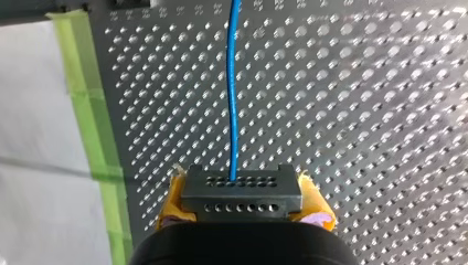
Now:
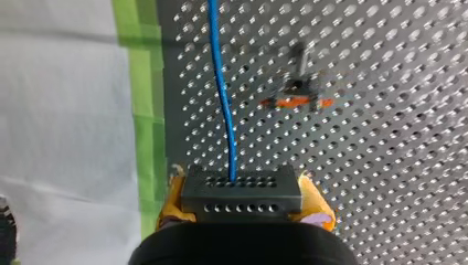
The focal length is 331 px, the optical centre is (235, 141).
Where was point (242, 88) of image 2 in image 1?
hidden
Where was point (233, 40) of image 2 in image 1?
hidden
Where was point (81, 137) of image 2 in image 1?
[69, 243]
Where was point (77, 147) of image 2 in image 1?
[68, 250]
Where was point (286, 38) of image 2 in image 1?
hidden
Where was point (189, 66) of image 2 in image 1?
[145, 198]
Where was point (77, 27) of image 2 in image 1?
[60, 165]
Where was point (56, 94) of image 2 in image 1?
[49, 210]
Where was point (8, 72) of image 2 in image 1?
[13, 191]
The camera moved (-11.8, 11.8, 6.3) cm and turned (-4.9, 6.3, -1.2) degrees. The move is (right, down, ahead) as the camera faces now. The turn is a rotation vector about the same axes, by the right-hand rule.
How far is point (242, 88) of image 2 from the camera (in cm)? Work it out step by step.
Same point in image 1: hidden, so can't triangulate
Estimated depth ≈ 36.6 cm
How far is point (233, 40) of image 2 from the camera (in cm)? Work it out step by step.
Same point in image 1: hidden, so can't triangulate
Estimated depth ≈ 34.3 cm
